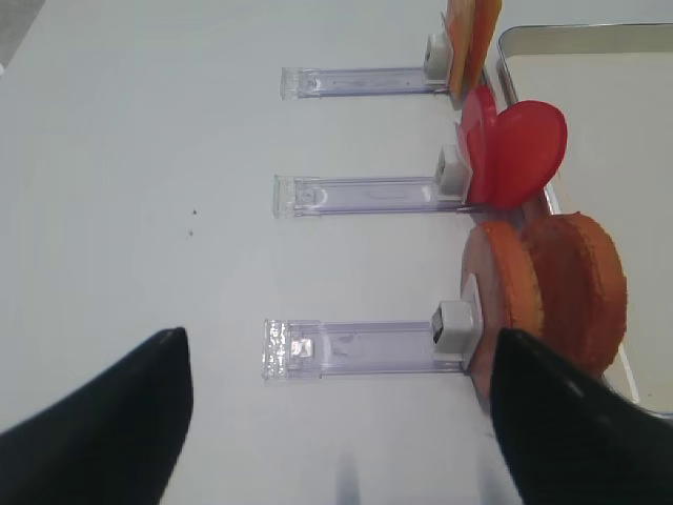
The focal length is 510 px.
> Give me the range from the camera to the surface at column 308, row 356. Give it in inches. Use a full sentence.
The distance between the lens and the surface at column 308, row 356 is 13.1 in.
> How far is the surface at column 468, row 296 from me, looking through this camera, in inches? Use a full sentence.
From the lens, the surface at column 468, row 296 is about 12.0 in away.
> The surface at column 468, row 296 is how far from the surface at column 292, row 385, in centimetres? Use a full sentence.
Between the surface at column 292, row 385 and the surface at column 468, row 296, the distance is 12.1 cm.
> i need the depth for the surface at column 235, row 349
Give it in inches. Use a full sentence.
From where the picture was taken, the surface at column 235, row 349 is about 13.2 in away.
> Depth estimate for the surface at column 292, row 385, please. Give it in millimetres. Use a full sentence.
The depth of the surface at column 292, row 385 is 322 mm.
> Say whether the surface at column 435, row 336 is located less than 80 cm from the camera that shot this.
Yep
